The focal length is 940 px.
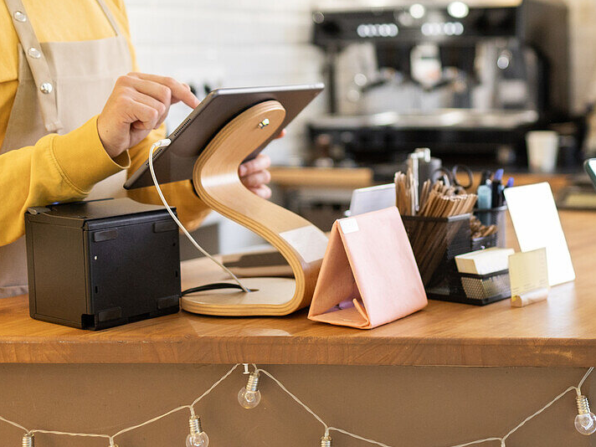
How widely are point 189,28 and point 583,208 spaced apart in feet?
6.41

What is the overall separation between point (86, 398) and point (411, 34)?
3.35 m

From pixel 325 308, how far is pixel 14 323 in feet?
1.70

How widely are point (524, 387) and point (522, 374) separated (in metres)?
0.02

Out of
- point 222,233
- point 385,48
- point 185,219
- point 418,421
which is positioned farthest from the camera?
point 385,48

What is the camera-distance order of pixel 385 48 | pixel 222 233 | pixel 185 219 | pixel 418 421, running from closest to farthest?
pixel 418 421
pixel 185 219
pixel 222 233
pixel 385 48

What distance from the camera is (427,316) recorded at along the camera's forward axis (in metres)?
1.53

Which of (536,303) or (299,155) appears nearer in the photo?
(536,303)

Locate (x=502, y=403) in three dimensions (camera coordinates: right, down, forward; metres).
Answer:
(0.31, 0.28, 1.42)

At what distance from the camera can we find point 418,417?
4.78 feet

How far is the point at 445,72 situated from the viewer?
4.70m

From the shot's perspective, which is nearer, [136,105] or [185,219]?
[136,105]

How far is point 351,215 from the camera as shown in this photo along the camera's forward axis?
1.62 metres

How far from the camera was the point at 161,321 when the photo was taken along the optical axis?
155 centimetres

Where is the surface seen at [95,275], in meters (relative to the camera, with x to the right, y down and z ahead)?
(-0.31, 0.08, 1.46)

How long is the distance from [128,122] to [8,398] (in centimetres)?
50

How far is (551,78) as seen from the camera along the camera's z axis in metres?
4.61

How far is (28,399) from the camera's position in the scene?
5.15 ft

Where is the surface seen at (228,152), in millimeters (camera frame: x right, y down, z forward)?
(-119, -122, 1637)

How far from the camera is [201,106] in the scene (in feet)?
4.74

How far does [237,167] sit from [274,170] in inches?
108

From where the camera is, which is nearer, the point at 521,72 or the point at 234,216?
the point at 234,216

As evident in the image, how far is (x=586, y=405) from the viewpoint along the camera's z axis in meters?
1.36
